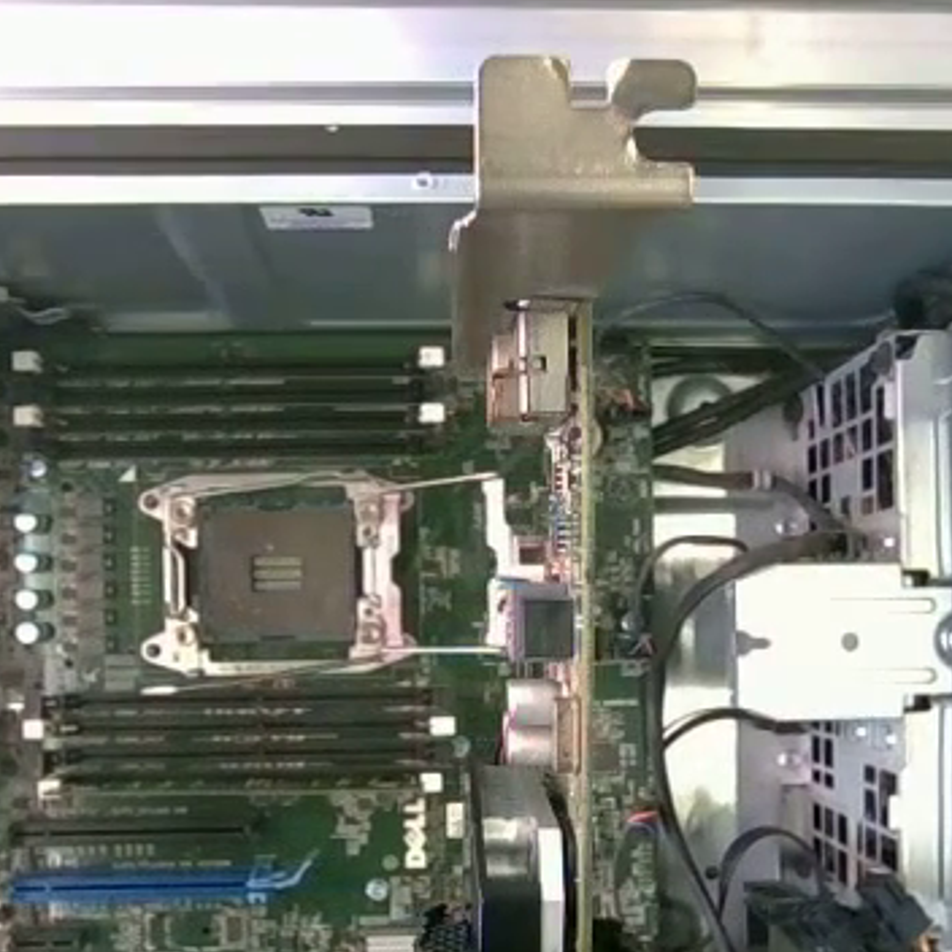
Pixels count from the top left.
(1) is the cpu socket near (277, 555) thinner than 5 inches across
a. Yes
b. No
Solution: a. Yes
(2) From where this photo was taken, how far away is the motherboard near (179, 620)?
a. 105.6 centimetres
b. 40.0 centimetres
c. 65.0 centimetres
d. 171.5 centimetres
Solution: b. 40.0 centimetres
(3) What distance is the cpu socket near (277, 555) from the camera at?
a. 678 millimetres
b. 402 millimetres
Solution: b. 402 millimetres
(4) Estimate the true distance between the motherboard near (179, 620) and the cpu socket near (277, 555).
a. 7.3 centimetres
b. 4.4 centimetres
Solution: b. 4.4 centimetres
